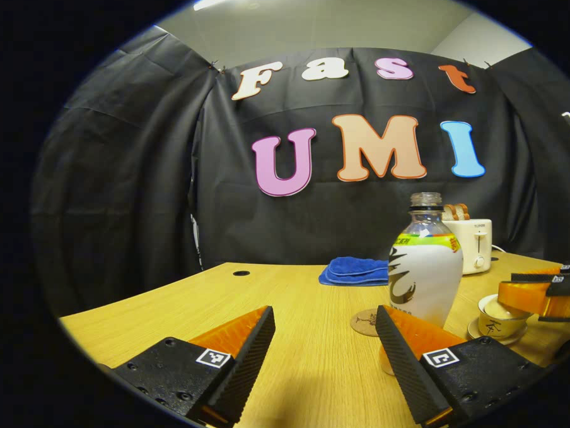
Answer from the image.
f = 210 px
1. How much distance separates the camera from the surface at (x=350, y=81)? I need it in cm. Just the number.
69.2
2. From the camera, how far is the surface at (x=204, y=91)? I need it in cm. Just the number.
85.2
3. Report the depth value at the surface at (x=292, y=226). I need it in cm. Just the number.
75.2
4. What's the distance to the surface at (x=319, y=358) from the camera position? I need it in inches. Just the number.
6.9
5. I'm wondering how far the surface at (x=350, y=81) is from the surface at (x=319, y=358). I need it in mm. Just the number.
1040
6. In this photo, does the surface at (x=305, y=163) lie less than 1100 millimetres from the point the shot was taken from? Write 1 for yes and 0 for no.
1
